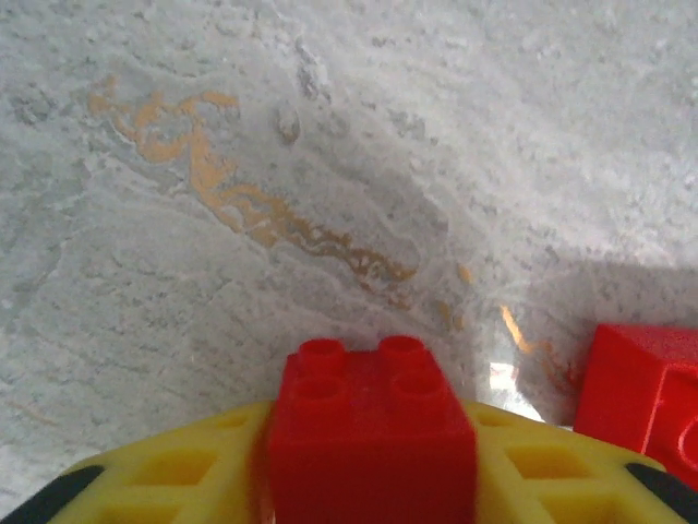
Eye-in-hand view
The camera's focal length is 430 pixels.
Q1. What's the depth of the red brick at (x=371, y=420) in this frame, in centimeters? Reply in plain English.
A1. In camera coordinates, the red brick at (x=371, y=420) has a depth of 6.8 centimeters.

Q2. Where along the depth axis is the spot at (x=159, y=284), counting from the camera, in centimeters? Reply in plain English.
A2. From the viewpoint of this photo, the spot at (x=159, y=284) is 8.8 centimeters away.

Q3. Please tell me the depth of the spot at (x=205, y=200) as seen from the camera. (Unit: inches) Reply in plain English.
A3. The spot at (x=205, y=200) appears at a camera distance of 3.3 inches.

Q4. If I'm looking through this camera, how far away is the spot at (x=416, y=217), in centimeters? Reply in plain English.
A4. Measured from the camera, the spot at (x=416, y=217) is 8.8 centimeters away.

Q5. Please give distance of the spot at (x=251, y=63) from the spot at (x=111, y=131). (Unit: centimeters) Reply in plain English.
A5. Measured in 3D, the distance from the spot at (x=251, y=63) to the spot at (x=111, y=131) is 3.0 centimeters.

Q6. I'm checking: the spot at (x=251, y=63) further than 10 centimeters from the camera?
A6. no

